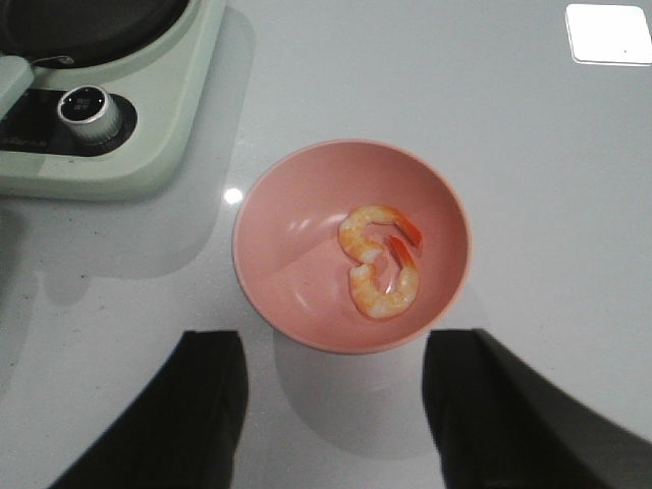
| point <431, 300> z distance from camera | 29.1 centimetres |
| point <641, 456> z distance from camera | 6.7 centimetres |
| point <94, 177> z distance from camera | 30.9 centimetres |
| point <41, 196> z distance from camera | 33.7 centimetres |
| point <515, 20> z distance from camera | 43.9 centimetres |
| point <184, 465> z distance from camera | 7.2 centimetres |
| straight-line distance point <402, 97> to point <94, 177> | 23.8 centimetres |
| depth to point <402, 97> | 40.6 centimetres |
